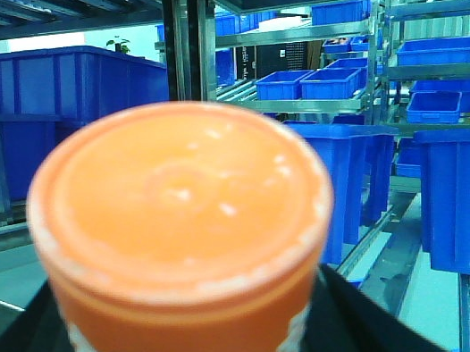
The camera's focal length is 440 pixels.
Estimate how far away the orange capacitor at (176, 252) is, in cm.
7.1
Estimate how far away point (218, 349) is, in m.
0.069
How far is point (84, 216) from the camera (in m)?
0.073
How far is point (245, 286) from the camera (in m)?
0.065
